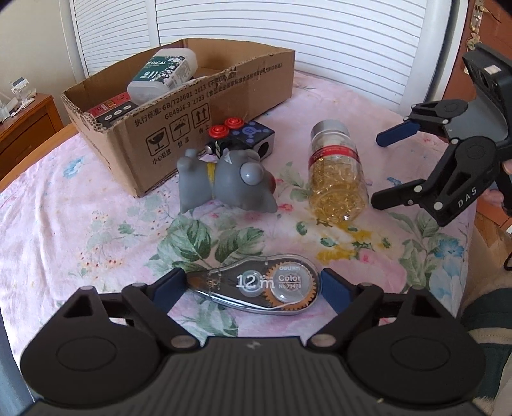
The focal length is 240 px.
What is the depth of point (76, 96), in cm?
25.6
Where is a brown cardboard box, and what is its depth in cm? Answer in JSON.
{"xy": [248, 78], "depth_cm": 21.8}
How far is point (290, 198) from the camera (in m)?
0.20
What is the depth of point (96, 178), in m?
0.22
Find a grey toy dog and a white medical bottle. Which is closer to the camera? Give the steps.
Grey toy dog: pixel (239, 181), depth ≈ 16.1 cm
White medical bottle: pixel (171, 67), depth ≈ 23.8 cm
Compare the depths: 16.1 < 23.8
Answer: grey toy dog
